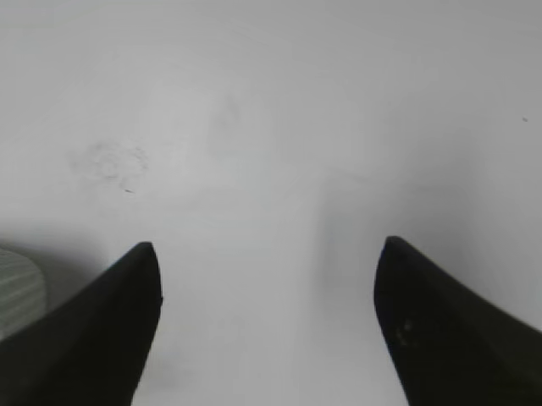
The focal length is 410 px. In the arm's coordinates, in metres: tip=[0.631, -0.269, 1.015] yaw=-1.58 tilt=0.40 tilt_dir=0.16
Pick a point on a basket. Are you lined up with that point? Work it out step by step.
Basket: at (17, 288)
Going straight down, the gripper lands at: (283, 208)
Offset right in the image ≈ -0.211 m
Offset up in the image ≈ -0.063 m
Image right, in the arm's axes = (cos(yaw), sin(yaw)) = (cos(-1.58), sin(-1.58)) = (-0.009, -1.000)
Image up, in the arm's axes = (-sin(yaw), cos(yaw)) = (1.000, -0.009)
Move = offset right × image right + offset up × image up = -0.211 × (-0.009, -1.000) + (-0.063) × (1.000, -0.009) = (-0.061, 0.212) m
New position = tip + move = (0.631, -0.269) + (-0.061, 0.212) = (0.570, -0.057) m
Distance to move = √((-0.061)² + 0.212²) = 0.221 m
Lined up (within 0.02 m)? 0.221 ≥ 0.02, so no
